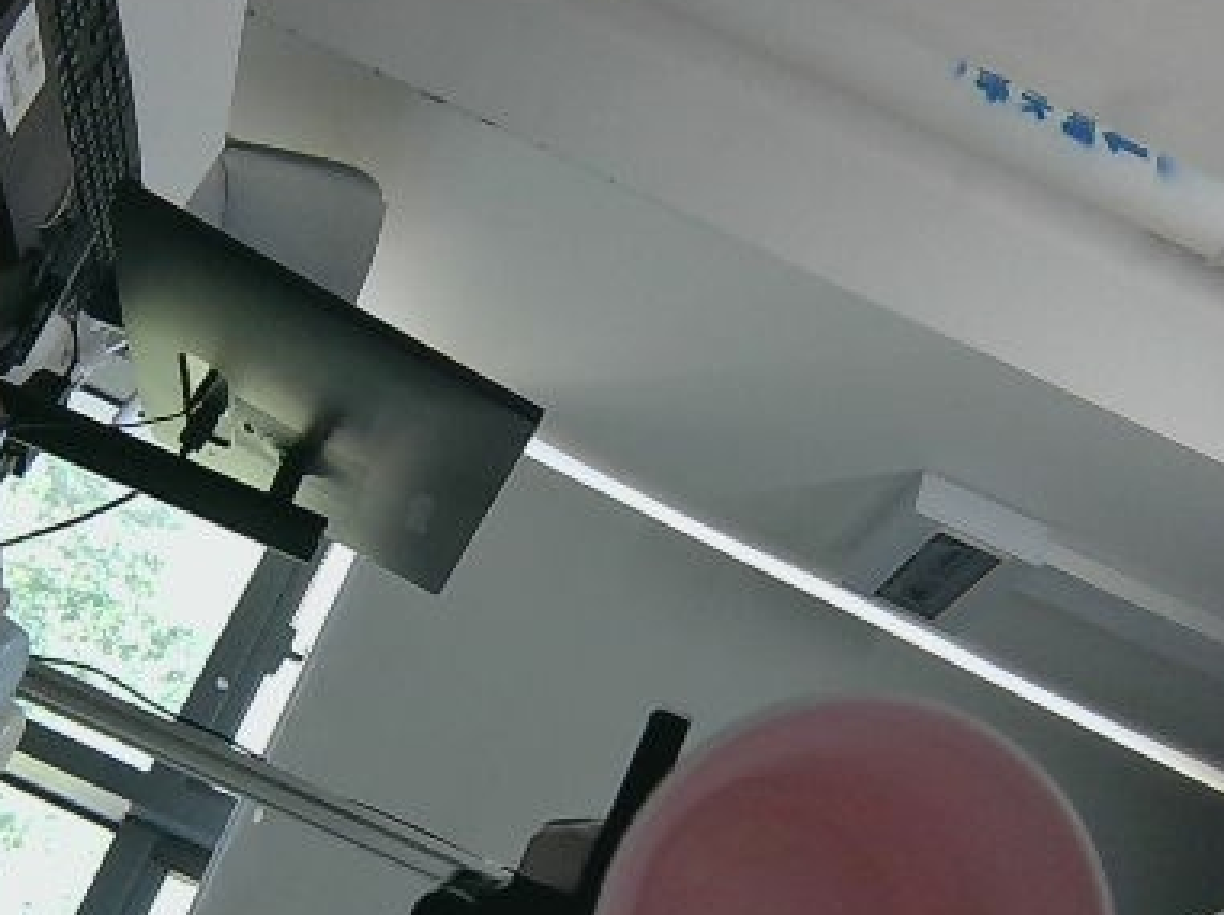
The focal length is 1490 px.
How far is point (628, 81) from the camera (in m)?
2.379
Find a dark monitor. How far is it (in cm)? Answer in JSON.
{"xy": [371, 431], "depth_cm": 109.7}
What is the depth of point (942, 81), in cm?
235.1
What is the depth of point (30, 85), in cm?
94.5
